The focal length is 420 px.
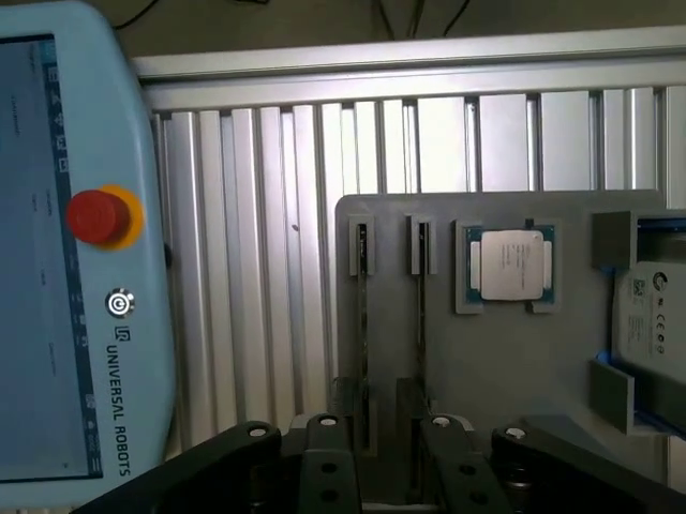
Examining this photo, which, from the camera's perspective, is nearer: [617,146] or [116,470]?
[116,470]

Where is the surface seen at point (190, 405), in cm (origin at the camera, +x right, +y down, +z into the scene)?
(-10.3, 9.7, 28.5)

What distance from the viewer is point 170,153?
0.279m

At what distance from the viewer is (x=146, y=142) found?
0.787 feet

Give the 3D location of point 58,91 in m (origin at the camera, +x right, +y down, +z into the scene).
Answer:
(-0.161, -0.097, 0.237)

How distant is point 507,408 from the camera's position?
0.891 feet

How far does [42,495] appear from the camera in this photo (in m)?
0.252

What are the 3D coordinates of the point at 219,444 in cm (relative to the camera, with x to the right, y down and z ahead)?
(-2.7, 4.1, 9.3)

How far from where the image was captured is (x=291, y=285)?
0.925 feet

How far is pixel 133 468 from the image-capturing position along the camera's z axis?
24.8 centimetres

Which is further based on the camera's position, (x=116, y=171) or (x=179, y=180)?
(x=179, y=180)

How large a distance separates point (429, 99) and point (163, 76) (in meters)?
0.174

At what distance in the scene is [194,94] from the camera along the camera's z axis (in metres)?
0.274

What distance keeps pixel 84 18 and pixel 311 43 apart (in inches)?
38.11

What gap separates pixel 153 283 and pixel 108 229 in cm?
3.9

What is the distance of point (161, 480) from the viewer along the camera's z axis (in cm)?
7.9

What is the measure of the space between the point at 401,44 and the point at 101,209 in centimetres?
20.4

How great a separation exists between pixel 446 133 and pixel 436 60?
0.046 m

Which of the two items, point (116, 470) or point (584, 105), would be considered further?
point (584, 105)

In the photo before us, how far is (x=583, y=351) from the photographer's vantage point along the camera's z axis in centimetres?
26.8

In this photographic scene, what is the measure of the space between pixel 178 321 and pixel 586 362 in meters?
0.269
